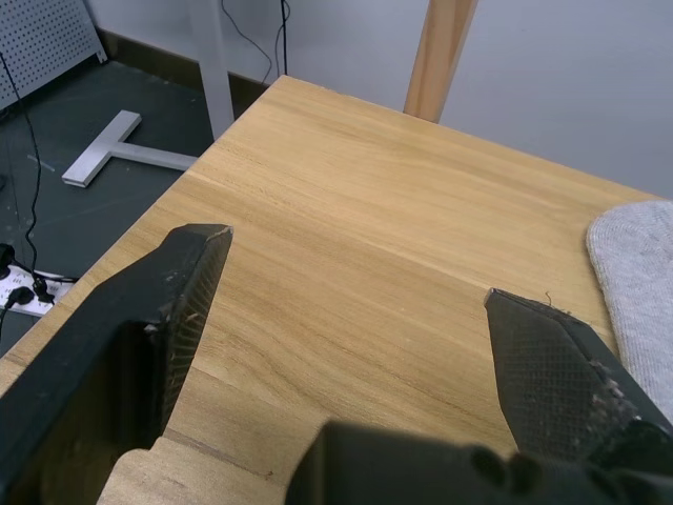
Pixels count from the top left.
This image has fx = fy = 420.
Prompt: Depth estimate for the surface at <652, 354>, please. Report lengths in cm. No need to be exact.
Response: 16

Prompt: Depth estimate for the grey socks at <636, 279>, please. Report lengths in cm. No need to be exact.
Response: 18

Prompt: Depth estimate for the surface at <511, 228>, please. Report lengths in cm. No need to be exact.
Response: 22

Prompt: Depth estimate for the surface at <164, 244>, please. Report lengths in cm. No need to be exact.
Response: 8

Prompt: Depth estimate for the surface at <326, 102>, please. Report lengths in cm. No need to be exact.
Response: 29

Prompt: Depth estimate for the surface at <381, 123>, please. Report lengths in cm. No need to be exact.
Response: 28

